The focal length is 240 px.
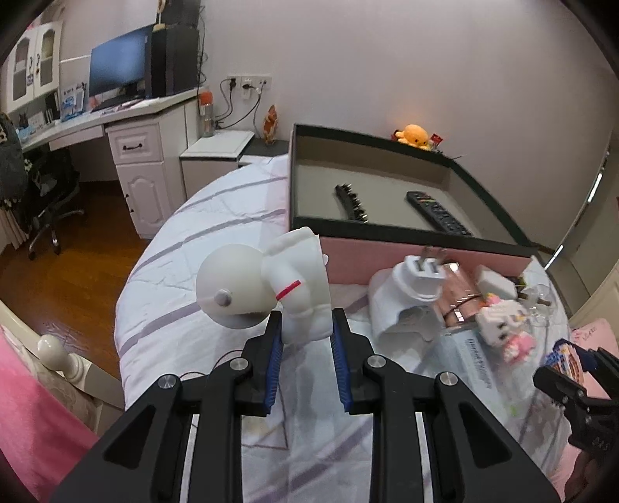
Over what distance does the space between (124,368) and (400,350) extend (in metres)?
0.19

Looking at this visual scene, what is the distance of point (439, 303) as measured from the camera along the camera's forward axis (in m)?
0.16

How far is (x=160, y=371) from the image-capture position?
11.2 cm

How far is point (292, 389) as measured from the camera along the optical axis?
0.402ft

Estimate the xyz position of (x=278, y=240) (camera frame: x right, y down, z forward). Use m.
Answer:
(-0.014, -0.005, 0.111)

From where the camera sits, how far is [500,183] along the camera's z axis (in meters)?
1.40

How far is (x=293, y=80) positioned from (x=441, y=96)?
0.88 metres

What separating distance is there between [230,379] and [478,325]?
0.540 feet

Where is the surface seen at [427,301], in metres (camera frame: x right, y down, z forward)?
(0.075, 0.031, 0.138)

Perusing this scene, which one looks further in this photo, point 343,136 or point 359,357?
point 343,136

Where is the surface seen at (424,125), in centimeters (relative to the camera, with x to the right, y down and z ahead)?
(70.5, -77.2, 120.3)

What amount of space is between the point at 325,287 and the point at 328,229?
5.9cm

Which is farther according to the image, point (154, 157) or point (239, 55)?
point (239, 55)

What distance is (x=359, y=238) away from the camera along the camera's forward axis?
0.523 feet

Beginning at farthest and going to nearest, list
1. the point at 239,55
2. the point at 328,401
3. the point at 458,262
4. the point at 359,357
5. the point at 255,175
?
1. the point at 239,55
2. the point at 255,175
3. the point at 458,262
4. the point at 328,401
5. the point at 359,357

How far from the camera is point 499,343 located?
0.366ft

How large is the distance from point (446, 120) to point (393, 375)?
1618 millimetres

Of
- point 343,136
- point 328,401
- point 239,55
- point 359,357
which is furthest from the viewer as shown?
point 239,55

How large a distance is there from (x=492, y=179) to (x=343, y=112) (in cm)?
125.3

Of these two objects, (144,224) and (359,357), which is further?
(144,224)

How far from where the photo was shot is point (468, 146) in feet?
4.12

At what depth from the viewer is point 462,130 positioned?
3.885 feet

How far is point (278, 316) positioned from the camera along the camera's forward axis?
0.11 m
